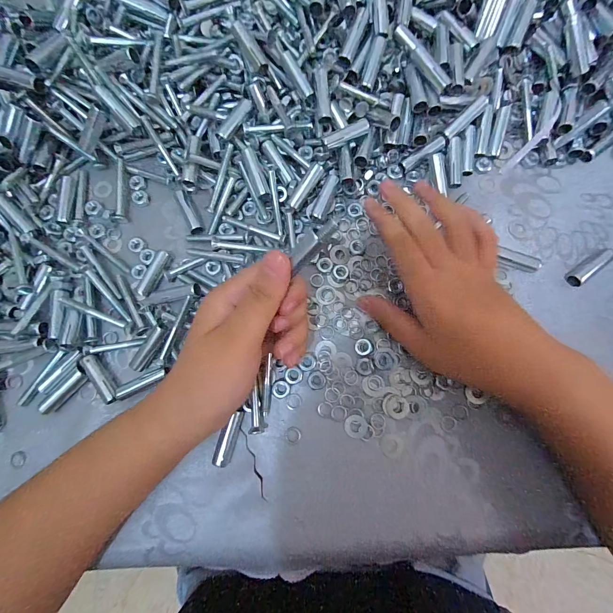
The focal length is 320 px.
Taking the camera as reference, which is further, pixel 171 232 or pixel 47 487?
pixel 171 232

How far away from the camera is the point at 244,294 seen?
17.1cm

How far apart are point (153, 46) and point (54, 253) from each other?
0.185m

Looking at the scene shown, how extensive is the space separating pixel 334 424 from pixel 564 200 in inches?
10.60

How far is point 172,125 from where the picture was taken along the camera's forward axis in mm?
267

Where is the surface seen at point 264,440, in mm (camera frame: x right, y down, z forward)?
(-31, 99, 234)

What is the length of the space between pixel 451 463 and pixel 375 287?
0.460 feet

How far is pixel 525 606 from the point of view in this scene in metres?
0.877

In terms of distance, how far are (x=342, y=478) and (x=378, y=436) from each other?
39mm

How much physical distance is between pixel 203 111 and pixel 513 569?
1322 millimetres

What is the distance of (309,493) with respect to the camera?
0.227 m

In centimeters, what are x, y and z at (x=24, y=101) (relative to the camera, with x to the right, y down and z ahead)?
(-22.3, -16.3, 25.2)

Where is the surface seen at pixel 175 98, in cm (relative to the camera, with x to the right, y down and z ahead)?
(-10.9, -17.2, 26.4)

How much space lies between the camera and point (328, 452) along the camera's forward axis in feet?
0.763

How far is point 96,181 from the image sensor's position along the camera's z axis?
0.934 ft

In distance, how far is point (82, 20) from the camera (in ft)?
0.830

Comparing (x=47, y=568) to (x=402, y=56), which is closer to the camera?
(x=47, y=568)

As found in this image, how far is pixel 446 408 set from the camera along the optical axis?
0.776 feet

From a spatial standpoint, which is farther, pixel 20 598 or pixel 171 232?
pixel 171 232

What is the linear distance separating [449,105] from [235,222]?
0.673ft

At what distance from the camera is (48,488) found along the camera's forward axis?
0.183m
